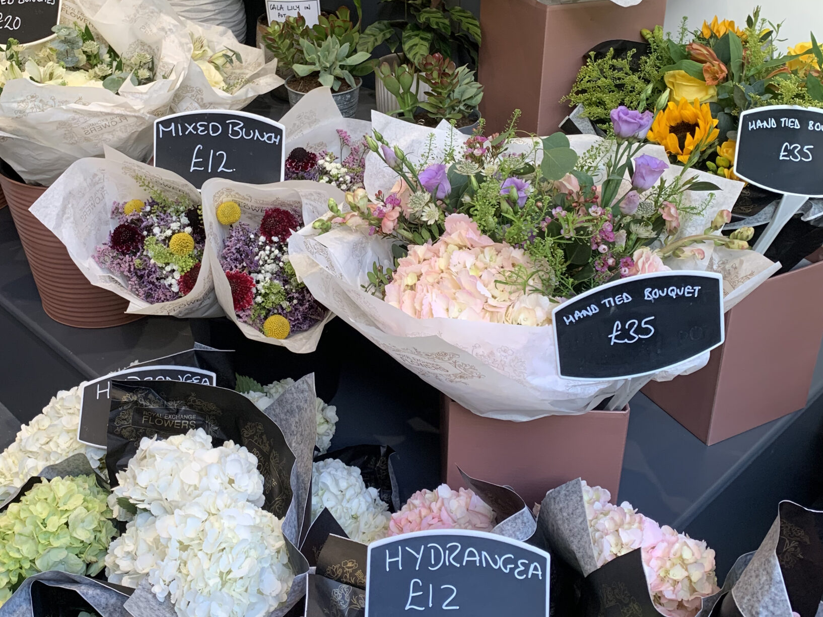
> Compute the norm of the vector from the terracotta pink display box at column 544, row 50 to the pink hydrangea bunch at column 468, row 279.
approx 58.5 cm
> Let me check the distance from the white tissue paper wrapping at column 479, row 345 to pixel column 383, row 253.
18.6 cm or so.
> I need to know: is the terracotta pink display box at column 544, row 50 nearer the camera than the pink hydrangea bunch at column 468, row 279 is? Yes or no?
no
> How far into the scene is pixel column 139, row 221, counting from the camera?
It's roughly 149.3 cm from the lens.
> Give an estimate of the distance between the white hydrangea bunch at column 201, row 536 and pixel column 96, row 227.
53.9 cm
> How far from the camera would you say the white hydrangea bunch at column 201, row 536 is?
107.8 cm or so.
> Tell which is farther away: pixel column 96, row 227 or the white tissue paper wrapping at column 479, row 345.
It's pixel column 96, row 227.
